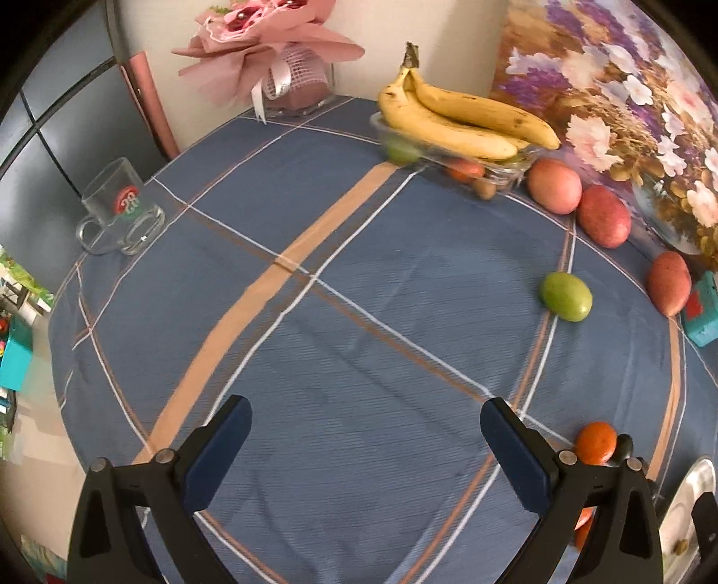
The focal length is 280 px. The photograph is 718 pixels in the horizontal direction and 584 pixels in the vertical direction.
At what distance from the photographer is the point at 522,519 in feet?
0.438

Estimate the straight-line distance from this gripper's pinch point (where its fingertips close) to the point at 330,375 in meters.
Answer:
0.064

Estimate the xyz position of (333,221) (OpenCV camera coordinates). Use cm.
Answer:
(-2.9, -9.1, 25.4)

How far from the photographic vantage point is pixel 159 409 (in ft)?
0.586

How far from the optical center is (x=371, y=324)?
0.676 ft

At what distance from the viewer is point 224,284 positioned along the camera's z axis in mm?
229

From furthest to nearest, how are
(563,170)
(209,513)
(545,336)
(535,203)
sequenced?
(535,203)
(563,170)
(545,336)
(209,513)

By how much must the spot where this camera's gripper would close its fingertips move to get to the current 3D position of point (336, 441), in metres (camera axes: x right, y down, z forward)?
(-0.017, 0.049, 0.039)

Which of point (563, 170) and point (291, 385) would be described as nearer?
point (291, 385)

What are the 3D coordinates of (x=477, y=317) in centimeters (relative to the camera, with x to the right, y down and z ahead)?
(9.0, 0.1, 20.5)

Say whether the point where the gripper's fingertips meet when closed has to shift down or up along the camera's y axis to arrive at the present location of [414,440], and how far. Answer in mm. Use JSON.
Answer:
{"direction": "down", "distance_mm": 48}

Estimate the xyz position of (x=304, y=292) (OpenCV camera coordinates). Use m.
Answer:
(-0.047, -0.019, 0.221)

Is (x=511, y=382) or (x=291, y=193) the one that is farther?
(x=291, y=193)

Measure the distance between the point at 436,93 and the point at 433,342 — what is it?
0.277m

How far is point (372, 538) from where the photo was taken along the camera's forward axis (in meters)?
0.138

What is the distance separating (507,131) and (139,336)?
439 millimetres

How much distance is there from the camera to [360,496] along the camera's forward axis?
0.152 m

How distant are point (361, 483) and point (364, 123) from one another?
45.2 cm

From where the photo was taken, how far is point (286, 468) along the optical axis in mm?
161

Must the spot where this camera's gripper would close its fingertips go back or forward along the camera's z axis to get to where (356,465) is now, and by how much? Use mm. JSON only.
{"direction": "forward", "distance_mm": 32}

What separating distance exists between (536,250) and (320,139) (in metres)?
0.315

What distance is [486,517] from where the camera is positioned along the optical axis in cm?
13.8

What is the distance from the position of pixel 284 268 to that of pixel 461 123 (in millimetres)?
256

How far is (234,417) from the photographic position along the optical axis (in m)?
0.086

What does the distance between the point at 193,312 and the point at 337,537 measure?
21.8 cm

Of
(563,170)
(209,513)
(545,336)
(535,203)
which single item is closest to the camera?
(209,513)

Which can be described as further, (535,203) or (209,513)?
(535,203)
